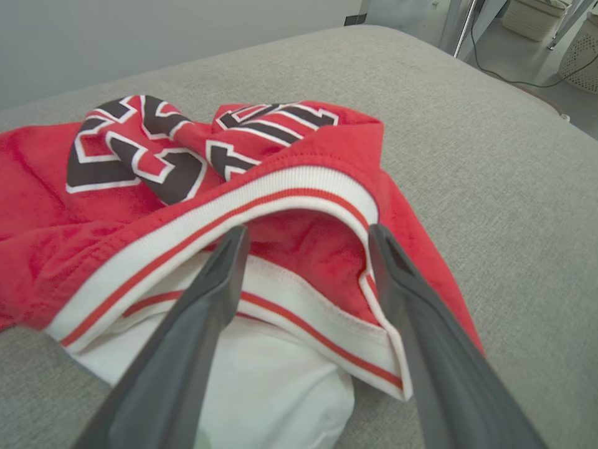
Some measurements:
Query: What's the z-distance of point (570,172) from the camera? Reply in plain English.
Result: It's roughly 302 millimeters from the lens.
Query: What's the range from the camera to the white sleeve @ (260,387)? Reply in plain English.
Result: 113 millimeters from the camera.
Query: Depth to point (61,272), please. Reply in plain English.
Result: Estimated at 101 millimeters.
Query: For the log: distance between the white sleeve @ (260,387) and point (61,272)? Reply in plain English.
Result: Approximately 80 millimeters.
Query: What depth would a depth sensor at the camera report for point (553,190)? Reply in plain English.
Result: Around 276 millimeters.
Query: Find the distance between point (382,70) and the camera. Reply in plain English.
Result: Estimated at 357 millimeters.
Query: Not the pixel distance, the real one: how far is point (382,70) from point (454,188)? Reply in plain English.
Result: About 194 millimeters apart.
